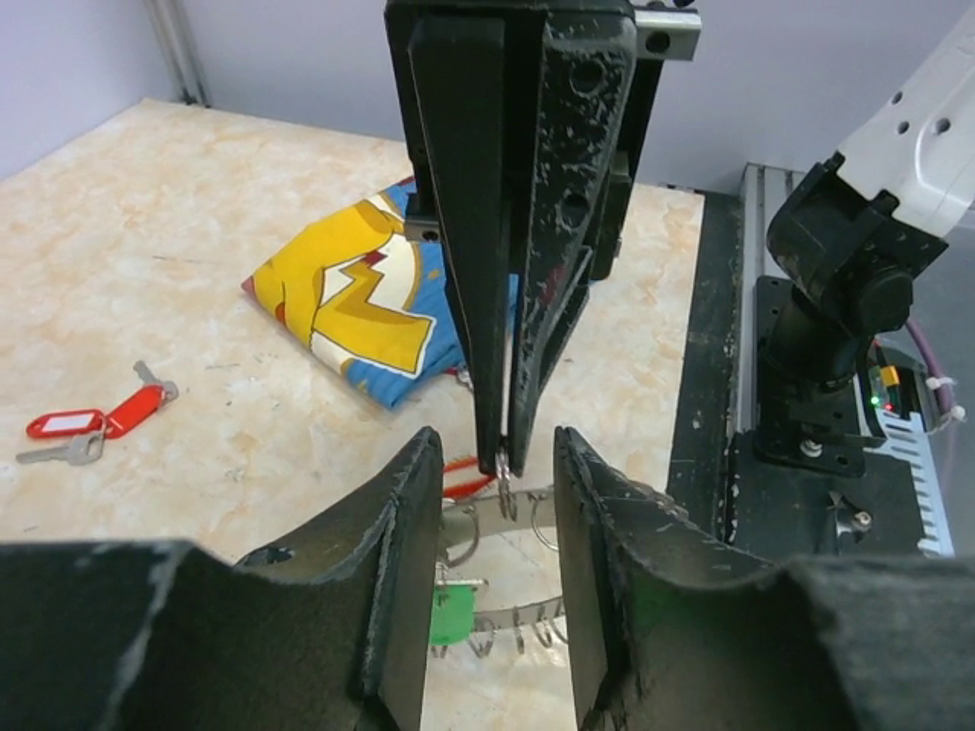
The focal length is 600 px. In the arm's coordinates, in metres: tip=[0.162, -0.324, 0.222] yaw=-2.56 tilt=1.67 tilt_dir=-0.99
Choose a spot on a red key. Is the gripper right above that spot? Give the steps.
Red key: pixel (147, 399)
Where the gripper would land: (506, 704)
Gap right in the image ≈ -0.251 m
Gap up in the image ≈ 0.182 m
Image right, in the arm's axes = (cos(yaw), sin(yaw)) = (cos(-2.56), sin(-2.56)) = (-0.836, -0.549)
Image up, in the arm's axes = (-sin(yaw), cos(yaw)) = (0.549, -0.836)
Move = gap right · image right + gap up · image up = -0.251 · (-0.836, -0.549) + 0.182 · (0.549, -0.836) = (0.310, -0.014) m
New position = tip + move = (0.162, -0.324) + (0.310, -0.014) = (0.472, -0.338) m
Distance to move = √(0.310² + (-0.014)²) = 0.310 m
Lined up (within 0.02 m)? 0.310 ≥ 0.02, so no
